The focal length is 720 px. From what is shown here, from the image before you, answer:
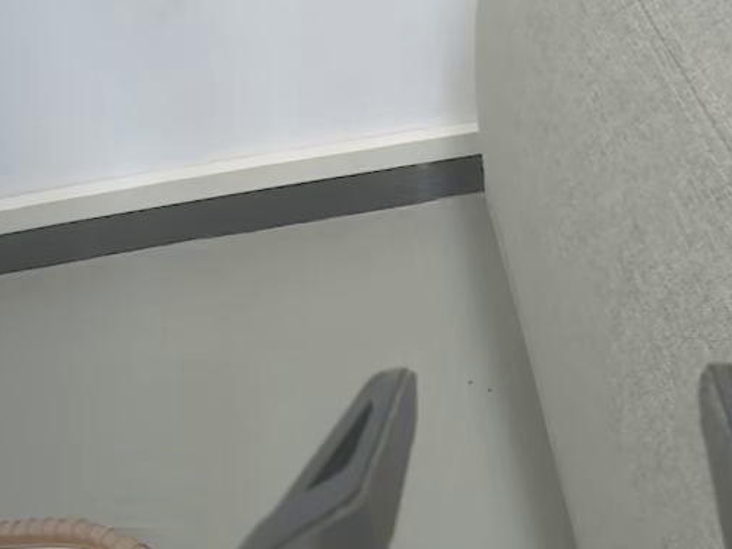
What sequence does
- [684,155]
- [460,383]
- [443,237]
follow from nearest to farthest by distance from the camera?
[684,155], [460,383], [443,237]

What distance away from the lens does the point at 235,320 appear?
24.26 inches

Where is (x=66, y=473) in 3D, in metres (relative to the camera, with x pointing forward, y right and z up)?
(0.548, -0.199, -0.138)

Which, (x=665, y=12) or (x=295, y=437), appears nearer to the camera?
(x=665, y=12)

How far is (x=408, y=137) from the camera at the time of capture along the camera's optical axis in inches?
24.52

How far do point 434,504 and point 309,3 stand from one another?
356 mm

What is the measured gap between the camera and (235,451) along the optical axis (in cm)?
52.8

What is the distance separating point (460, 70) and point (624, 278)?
410 mm

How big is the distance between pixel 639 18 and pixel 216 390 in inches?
16.68

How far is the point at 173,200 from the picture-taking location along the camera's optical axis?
0.65 metres

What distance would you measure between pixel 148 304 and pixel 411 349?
224mm

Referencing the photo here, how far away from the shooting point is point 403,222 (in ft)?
2.15

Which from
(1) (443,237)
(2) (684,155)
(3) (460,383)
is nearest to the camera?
(2) (684,155)

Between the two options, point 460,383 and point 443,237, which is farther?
point 443,237

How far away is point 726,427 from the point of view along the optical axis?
8.7cm

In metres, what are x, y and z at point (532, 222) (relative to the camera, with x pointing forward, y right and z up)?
(0.305, 0.070, 0.023)

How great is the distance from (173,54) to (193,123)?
55mm

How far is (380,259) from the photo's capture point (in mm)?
630

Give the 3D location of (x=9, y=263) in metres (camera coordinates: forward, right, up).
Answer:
(0.701, -0.286, 0.005)

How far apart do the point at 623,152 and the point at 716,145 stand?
39 mm

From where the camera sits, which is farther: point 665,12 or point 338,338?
point 338,338

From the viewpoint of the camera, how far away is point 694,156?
7.50 inches

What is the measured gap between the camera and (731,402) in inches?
3.57
